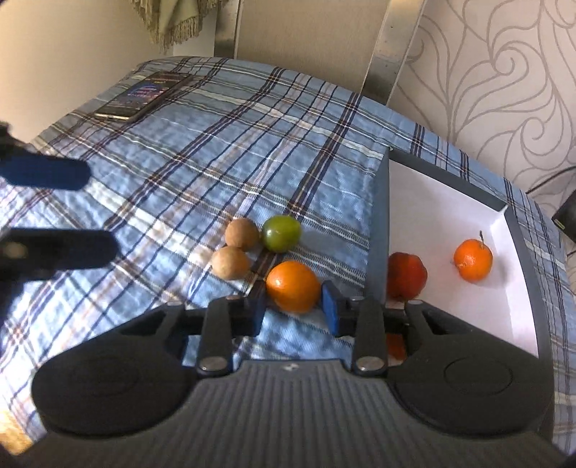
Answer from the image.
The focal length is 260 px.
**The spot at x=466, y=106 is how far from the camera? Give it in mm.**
409 mm.

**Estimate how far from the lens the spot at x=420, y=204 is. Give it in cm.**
25.3 cm.

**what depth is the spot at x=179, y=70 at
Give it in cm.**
39.3 cm.

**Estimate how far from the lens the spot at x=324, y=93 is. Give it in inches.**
14.1 in.

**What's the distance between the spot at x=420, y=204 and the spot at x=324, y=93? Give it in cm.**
21.6 cm.

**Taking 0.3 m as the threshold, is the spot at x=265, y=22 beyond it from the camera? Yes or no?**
Yes.

